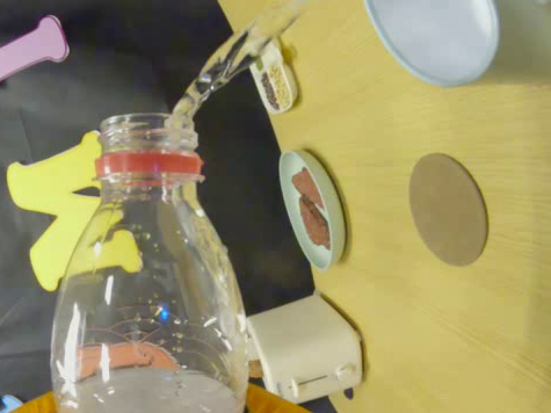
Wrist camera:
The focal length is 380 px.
From the camera's viewpoint, is the spot at pixel (239, 9) closer in than the spot at pixel (319, 36)? Reply YES or NO. NO
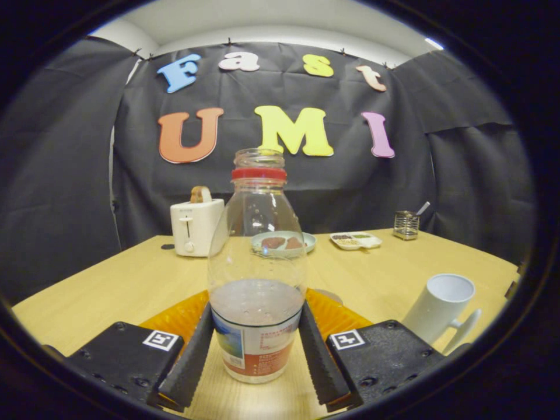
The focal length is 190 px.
From the camera's viewpoint, is the spot at pixel (164, 283) closer in than the upright bottle at (256, 280)? Reply YES or NO. NO
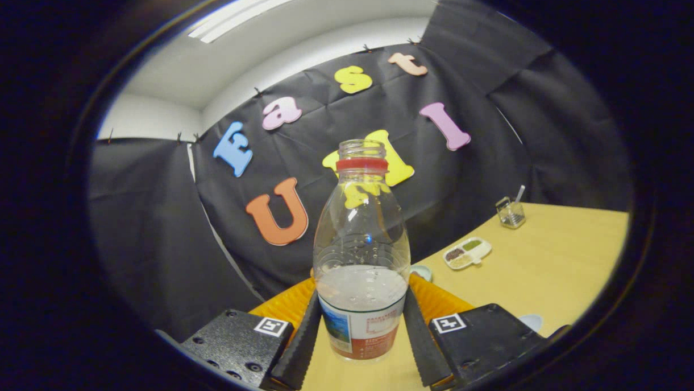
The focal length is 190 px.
From the camera's viewpoint, is the spot at pixel (300, 161) closer in than the small white divided dish at (467, 253)? Reply YES or NO. NO
